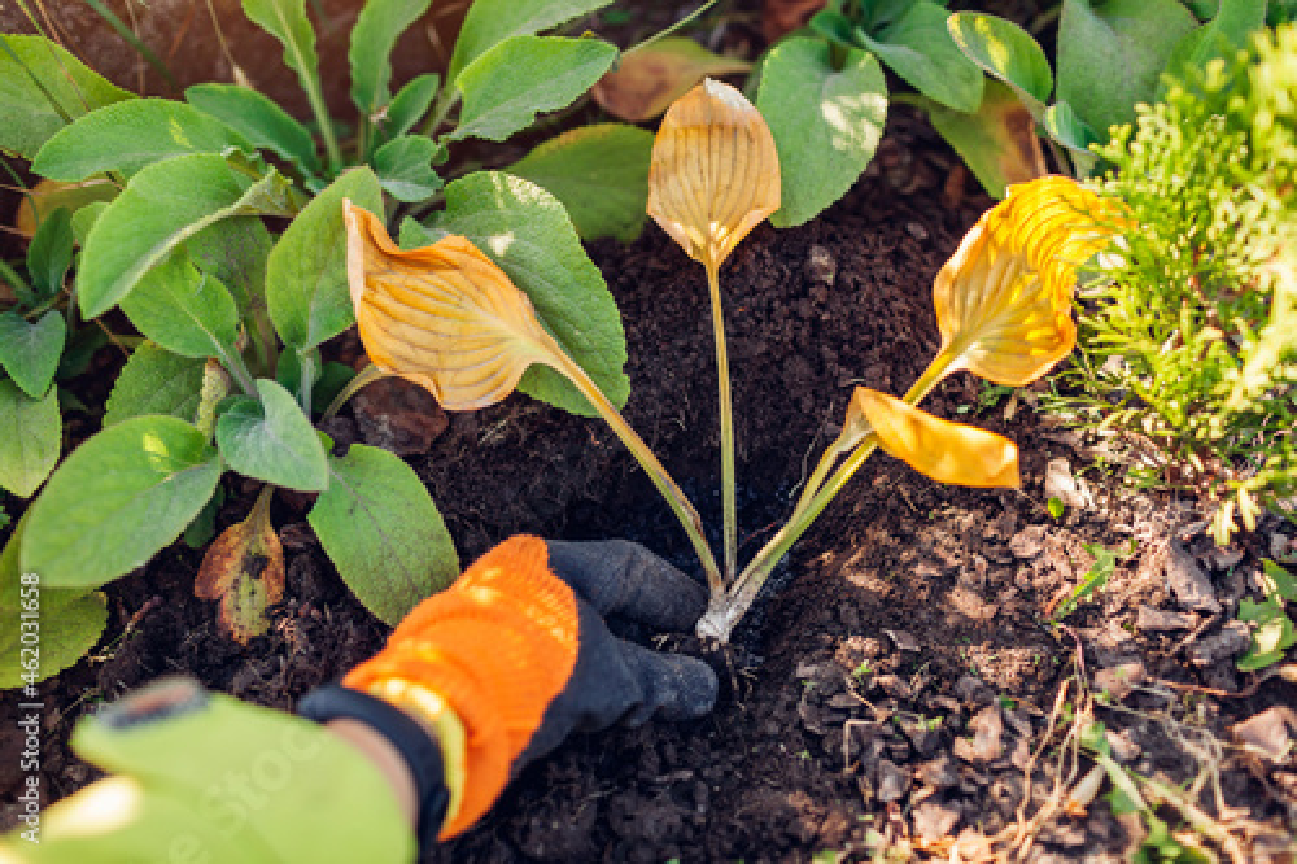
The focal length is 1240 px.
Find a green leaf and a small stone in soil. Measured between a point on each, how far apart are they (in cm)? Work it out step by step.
Green leaf: at (546, 281), depth ≈ 58.0 cm
Small stone in soil: at (398, 416), depth ≈ 63.4 cm
Gap across the image ≈ 10.2 cm
Depth gap = 63.4 − 58.0 = 5.4 cm
Distance = √(gap across the image² + depth gap²) = √(10.2² + 5.4²) = 11.5 cm
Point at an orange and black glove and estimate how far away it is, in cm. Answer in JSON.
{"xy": [522, 668], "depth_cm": 46.3}
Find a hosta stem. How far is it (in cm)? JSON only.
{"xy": [725, 429], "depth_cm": 57.2}
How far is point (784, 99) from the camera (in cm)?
63.0
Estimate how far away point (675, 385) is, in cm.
64.3
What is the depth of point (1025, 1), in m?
0.75
